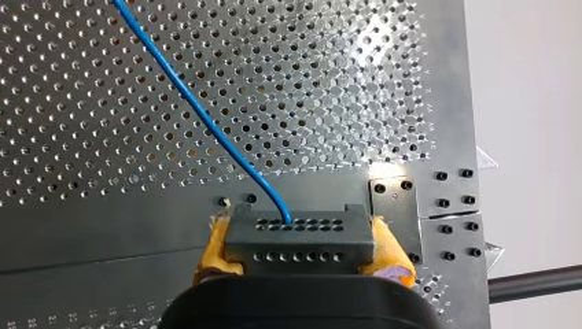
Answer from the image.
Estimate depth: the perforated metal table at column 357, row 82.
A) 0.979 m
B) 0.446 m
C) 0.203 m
B)
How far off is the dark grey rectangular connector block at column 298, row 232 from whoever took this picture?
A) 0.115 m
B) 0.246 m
A)
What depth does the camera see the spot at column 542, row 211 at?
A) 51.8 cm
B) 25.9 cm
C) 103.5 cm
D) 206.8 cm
A)
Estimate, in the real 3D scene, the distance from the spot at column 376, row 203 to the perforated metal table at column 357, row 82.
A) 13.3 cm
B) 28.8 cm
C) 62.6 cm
A)
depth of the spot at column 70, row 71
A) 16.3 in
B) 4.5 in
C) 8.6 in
A)
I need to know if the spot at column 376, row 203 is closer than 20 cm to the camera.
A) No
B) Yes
A)
